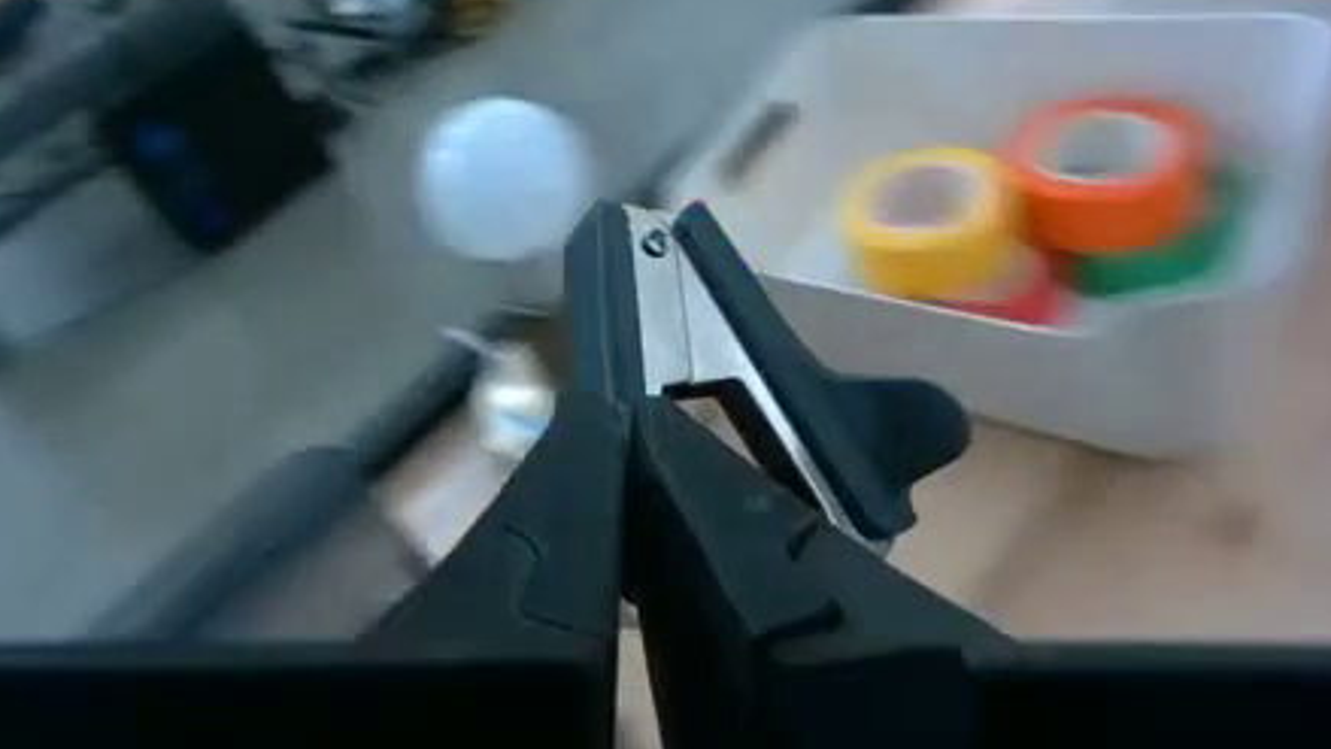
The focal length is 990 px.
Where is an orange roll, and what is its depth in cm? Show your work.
Pixel: (1108, 156)
Opposite edges: (1106, 98), (1106, 253)
Size in pixels = 253 - 98 = 155 px
Actual size ≈ 6.4 cm
Distance = focal length · actual size / size in pixels = 990 · 6.4 / 155 = 40.9 cm
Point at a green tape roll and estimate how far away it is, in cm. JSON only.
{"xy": [1114, 274], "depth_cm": 38.2}
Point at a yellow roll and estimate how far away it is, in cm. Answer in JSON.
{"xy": [932, 201], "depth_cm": 42.1}
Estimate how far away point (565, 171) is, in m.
0.345
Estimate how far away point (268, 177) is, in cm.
234.4
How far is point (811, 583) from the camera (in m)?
0.064
